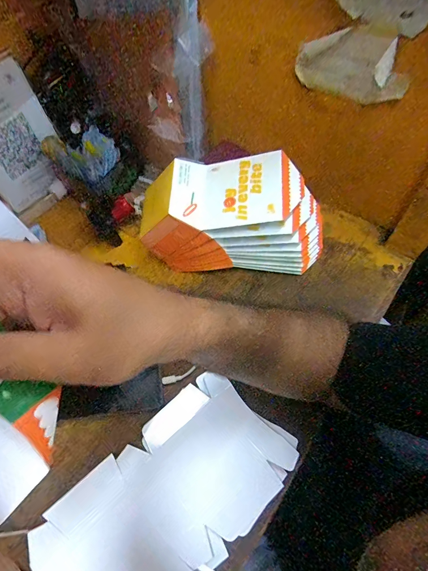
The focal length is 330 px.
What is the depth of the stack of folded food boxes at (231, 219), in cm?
49.2
